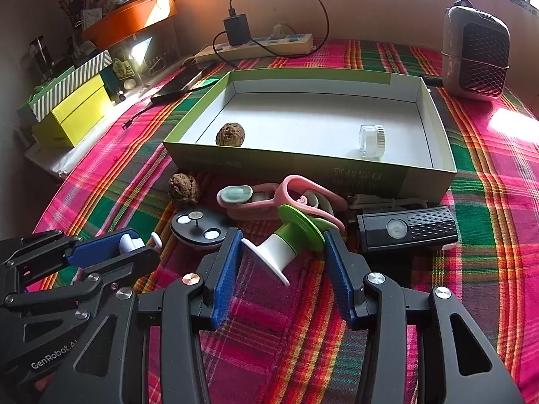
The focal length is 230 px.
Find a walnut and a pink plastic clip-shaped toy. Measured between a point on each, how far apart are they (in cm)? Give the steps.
Walnut: at (230, 134), depth ≈ 20.4 cm
Pink plastic clip-shaped toy: at (245, 203), depth ≈ 15.3 cm
Difference across the image ≈ 5.9 cm
Depth difference = 20.4 − 15.3 = 5.1 cm
Total distance = √(difference across the image² + depth difference²) = √(5.9² + 5.1²) = 7.8 cm
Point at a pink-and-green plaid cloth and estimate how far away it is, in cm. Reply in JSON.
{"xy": [285, 352], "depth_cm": 10.1}
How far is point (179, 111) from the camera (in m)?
0.308
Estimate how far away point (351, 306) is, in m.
0.068
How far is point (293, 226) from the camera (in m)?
0.115
